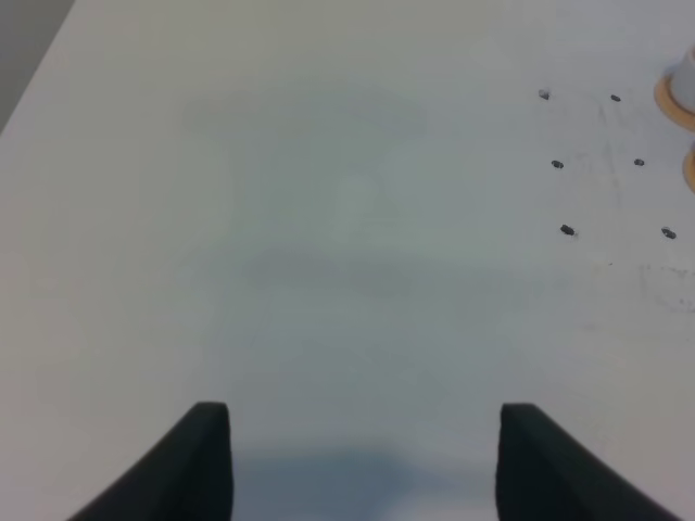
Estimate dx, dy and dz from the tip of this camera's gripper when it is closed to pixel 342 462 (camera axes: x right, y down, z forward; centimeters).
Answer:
(-0.8, 5.7, 16.8)

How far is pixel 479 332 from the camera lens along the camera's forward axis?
1.110 ft

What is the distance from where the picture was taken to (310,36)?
0.489 meters

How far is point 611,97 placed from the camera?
46.8cm

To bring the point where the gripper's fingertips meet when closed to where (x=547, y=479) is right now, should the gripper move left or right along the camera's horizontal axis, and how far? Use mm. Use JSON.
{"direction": "right", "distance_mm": 24}

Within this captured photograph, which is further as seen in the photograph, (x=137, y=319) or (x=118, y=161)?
(x=118, y=161)

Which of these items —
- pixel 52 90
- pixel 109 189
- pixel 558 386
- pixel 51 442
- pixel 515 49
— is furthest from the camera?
pixel 515 49

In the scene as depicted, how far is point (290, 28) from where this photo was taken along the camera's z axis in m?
0.494

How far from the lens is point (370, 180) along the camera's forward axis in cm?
40.1

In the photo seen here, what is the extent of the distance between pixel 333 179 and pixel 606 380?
0.189m

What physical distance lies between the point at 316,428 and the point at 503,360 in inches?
3.91

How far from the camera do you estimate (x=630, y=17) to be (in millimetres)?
533

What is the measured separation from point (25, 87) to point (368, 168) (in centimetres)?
23.2

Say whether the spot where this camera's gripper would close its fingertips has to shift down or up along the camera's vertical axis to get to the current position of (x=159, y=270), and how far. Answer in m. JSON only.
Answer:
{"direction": "up", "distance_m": 0.027}

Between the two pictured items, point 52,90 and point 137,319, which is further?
point 52,90

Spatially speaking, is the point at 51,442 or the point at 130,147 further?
the point at 130,147

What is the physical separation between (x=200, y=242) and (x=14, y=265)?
0.309 feet

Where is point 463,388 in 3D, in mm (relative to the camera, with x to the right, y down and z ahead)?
(53, 60, 318)

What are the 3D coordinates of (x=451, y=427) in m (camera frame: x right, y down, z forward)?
(0.045, 0.075, 0.305)

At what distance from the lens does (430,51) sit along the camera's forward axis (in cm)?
48.8

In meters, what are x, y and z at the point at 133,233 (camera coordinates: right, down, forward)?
(-0.121, -0.017, 0.363)

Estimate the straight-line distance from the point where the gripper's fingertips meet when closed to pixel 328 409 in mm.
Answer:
187

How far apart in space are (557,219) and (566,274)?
0.040 meters

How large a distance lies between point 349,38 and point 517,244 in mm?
217

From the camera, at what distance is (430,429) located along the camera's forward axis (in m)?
0.304

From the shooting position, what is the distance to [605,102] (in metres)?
0.463

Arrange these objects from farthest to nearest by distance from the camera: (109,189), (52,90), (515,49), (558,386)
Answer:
1. (515,49)
2. (52,90)
3. (109,189)
4. (558,386)
